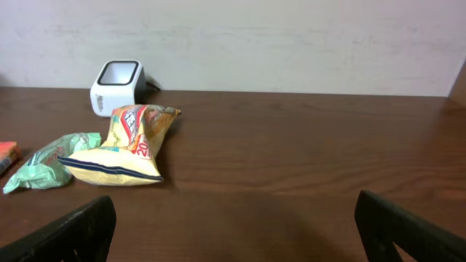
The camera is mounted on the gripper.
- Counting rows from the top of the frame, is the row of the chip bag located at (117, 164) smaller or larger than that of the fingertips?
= smaller
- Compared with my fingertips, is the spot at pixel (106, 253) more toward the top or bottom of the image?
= bottom
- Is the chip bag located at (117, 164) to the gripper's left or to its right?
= left
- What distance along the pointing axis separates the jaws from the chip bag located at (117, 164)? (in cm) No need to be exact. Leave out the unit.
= 17
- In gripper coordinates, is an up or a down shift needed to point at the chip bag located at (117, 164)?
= down
